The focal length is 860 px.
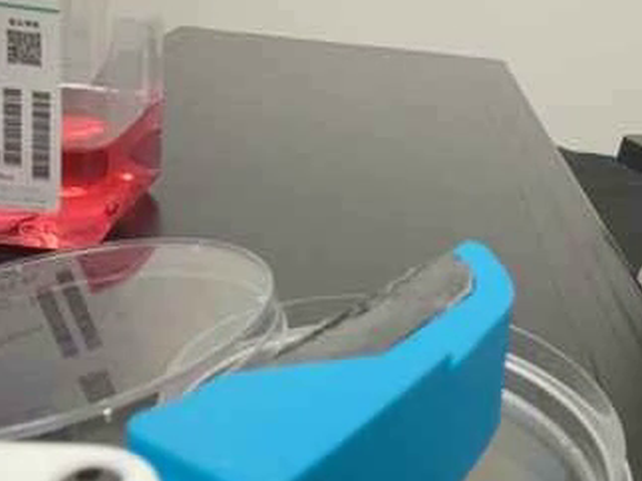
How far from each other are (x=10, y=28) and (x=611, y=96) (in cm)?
88.1

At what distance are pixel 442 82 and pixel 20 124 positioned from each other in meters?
0.345

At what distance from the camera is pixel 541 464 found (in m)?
0.186

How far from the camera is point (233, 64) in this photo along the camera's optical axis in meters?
0.548

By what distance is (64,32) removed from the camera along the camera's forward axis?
0.813ft

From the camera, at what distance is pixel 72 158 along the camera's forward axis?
0.262 meters

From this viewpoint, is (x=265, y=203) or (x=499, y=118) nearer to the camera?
(x=265, y=203)

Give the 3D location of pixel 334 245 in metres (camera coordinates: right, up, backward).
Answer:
(0.005, -0.002, -0.292)

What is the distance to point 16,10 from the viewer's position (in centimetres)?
24.5

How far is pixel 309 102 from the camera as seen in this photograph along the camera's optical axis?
0.477 meters

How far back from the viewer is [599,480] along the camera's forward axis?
0.176 m

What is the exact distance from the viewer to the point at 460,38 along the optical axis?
0.984 metres

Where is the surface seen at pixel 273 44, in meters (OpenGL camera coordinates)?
(-0.035, 0.142, -0.625)

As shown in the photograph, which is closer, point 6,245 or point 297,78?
point 6,245

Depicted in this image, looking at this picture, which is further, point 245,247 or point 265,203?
point 265,203

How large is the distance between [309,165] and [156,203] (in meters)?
0.078

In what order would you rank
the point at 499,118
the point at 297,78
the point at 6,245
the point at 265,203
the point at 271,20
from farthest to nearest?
the point at 271,20 → the point at 297,78 → the point at 499,118 → the point at 265,203 → the point at 6,245

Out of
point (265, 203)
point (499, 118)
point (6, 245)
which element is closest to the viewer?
point (6, 245)

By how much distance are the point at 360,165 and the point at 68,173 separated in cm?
14.5

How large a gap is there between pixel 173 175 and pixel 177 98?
0.395 ft

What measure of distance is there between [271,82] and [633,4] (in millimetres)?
626

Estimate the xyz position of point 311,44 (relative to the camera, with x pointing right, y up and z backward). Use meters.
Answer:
(-0.008, 0.146, -0.638)

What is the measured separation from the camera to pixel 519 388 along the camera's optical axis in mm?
204
